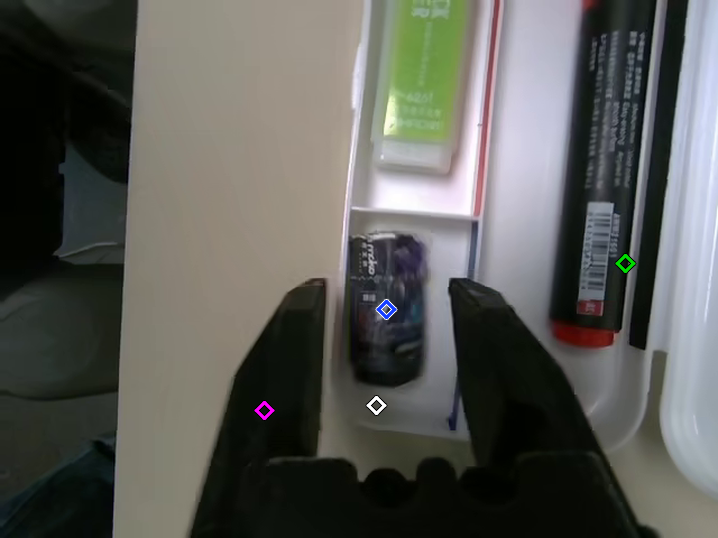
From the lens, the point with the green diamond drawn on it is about 4.7 inches away.
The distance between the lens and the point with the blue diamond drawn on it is 4.9 inches.
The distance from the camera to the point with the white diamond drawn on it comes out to 5.4 inches.
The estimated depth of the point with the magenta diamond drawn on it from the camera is 3.1 inches.
